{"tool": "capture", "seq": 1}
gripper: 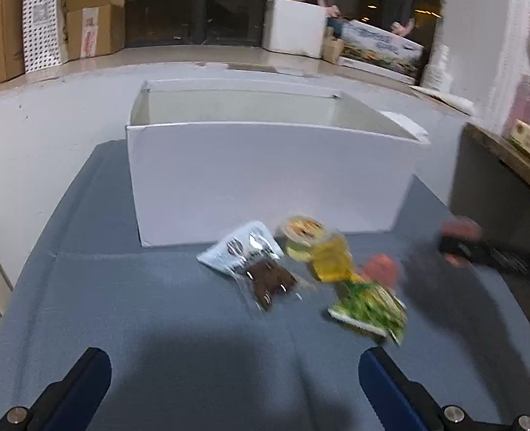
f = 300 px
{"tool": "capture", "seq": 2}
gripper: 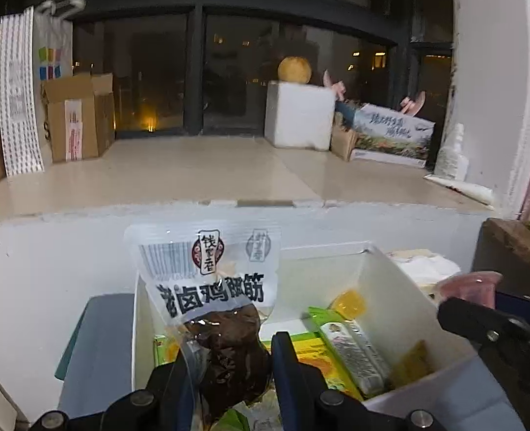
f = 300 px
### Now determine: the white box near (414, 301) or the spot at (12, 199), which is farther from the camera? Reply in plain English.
It would be the spot at (12, 199).

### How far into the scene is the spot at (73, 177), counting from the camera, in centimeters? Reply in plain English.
49.8 centimetres or so.

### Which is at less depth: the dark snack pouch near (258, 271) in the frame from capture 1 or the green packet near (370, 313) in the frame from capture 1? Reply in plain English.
The nearer one is the green packet.

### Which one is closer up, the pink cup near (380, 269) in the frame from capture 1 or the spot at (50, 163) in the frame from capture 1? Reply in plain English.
The pink cup near (380, 269) in the frame from capture 1 is nearer the lens.

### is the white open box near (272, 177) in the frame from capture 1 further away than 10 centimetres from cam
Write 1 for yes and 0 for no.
1

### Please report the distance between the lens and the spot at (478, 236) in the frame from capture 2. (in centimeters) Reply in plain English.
Looks like 62.3 centimetres.

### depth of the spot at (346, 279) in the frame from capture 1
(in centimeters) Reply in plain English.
The spot at (346, 279) in the frame from capture 1 sits about 26.0 centimetres away.

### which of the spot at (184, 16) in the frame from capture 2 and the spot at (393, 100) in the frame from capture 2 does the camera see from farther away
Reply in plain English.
The spot at (393, 100) in the frame from capture 2, it's more distant.

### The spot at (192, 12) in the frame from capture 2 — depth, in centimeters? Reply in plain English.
Approximately 73.1 centimetres.

